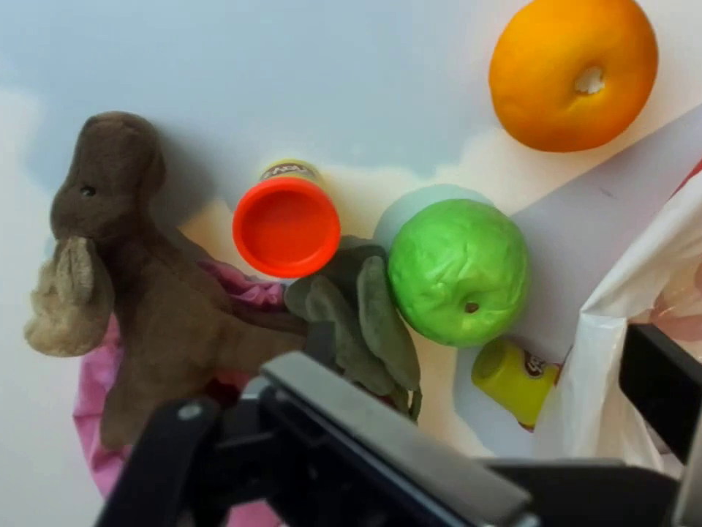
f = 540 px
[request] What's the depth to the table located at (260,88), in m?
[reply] 0.281 m
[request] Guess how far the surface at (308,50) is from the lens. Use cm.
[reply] 27.3 cm
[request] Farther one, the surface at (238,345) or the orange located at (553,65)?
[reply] the surface at (238,345)
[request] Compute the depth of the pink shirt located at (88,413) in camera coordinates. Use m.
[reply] 0.356 m
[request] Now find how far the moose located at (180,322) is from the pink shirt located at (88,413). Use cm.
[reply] 13.5 cm
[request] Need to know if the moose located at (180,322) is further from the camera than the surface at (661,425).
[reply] yes
